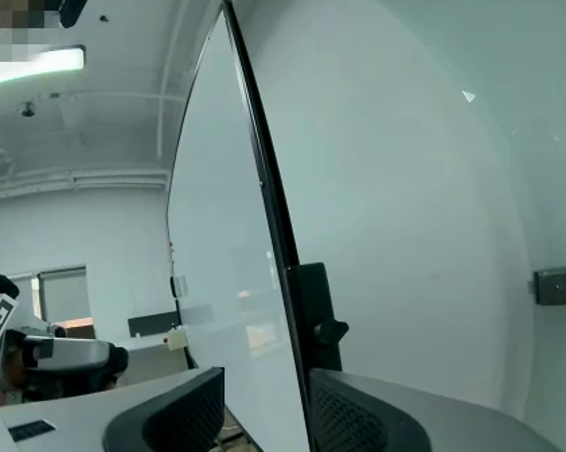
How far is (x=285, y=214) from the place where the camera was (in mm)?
193

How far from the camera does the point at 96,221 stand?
212.1 centimetres

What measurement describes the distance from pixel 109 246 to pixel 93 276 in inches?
17.20

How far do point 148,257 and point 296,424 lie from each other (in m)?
2.863

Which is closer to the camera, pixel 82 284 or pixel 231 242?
pixel 231 242

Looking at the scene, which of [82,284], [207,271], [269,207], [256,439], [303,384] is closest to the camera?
[303,384]

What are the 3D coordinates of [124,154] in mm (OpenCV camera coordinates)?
(-2243, -1141, 2462)

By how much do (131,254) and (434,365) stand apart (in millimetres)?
3065

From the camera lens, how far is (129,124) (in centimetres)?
237.8

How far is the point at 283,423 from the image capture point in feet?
0.642

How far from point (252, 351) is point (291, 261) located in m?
0.192

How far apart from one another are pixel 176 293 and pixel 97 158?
2.782 metres

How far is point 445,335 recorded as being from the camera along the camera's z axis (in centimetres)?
45.4

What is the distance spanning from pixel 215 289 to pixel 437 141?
72.4 centimetres

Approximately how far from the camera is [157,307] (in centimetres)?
220.4

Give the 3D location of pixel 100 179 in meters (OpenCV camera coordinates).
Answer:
(-2.370, -0.727, 2.128)

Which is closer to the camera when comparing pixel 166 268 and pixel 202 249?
pixel 202 249

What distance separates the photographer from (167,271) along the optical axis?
2.455 m

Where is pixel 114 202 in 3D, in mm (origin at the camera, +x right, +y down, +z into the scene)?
(-2311, -426, 2346)

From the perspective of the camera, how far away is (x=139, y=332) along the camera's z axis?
1850 mm

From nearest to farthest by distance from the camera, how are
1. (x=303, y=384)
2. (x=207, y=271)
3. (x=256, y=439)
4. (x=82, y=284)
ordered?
1. (x=303, y=384)
2. (x=256, y=439)
3. (x=207, y=271)
4. (x=82, y=284)

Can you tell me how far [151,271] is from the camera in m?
2.333

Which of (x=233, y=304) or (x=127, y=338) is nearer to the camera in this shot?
(x=233, y=304)
